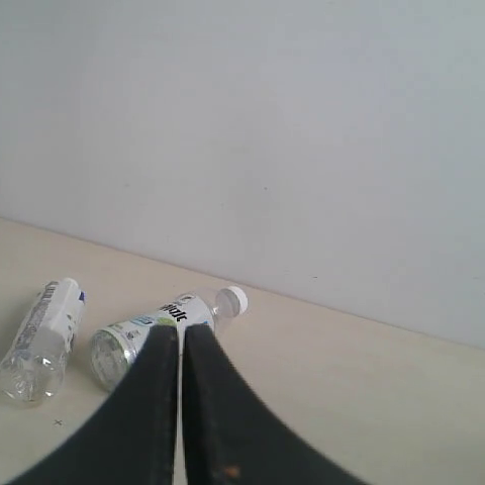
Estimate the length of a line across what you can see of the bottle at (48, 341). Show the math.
Actual size ≈ 6.1 cm
Edge pixels: (20, 327), (68, 352)
Apparent size = √((68 − 20)² + (352 − 327)²) = 54 px
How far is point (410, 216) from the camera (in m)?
0.668
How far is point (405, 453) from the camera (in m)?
0.499
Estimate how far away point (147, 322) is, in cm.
56.4
